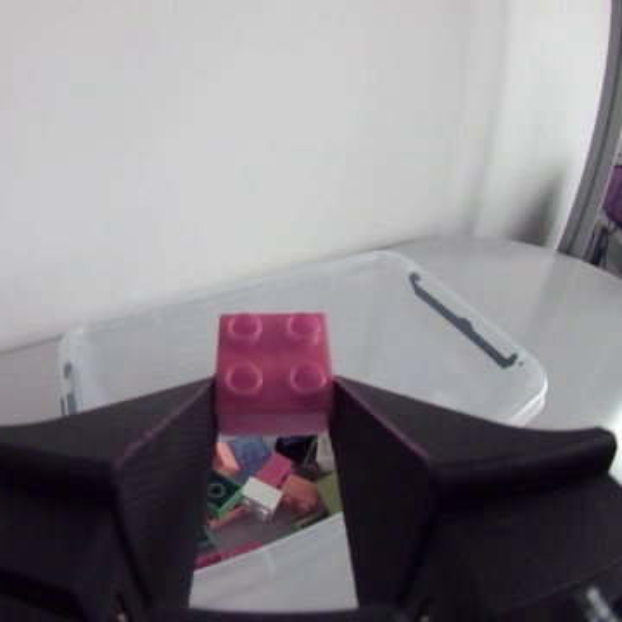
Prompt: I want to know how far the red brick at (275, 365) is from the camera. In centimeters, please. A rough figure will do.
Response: 10 centimeters

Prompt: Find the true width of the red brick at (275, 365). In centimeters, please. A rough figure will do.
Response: 3 centimeters

